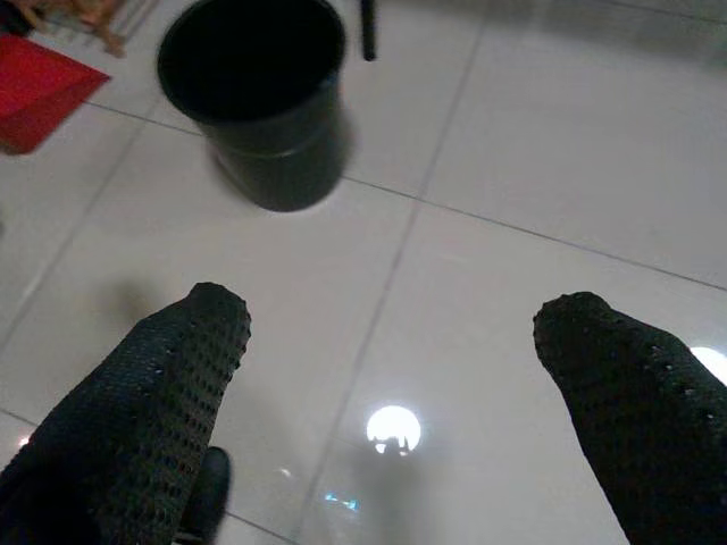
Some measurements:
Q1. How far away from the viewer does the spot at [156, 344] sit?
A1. 7.0cm

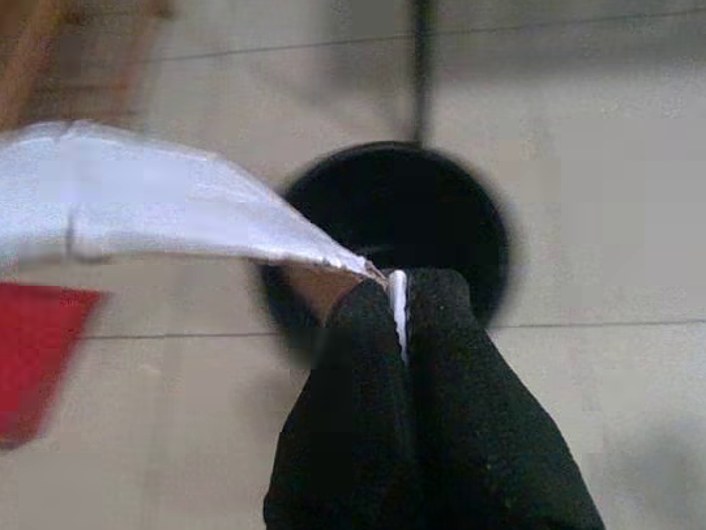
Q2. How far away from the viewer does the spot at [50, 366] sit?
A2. 73.5cm

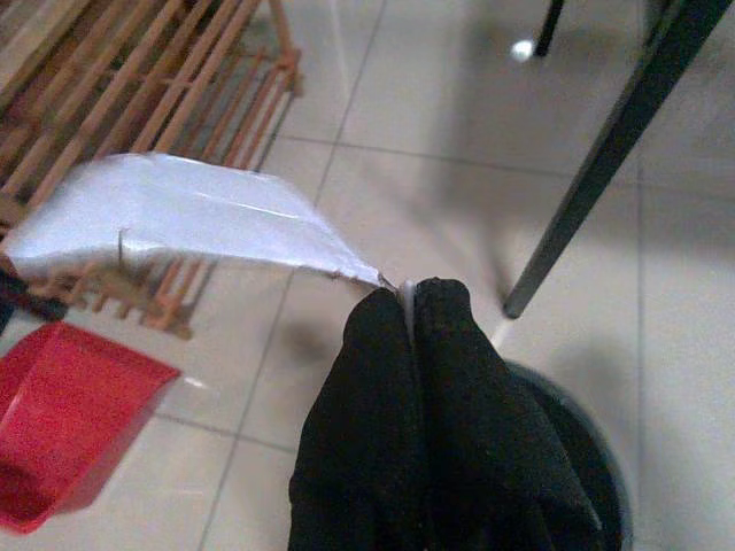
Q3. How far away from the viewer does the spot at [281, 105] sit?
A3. 93.8cm

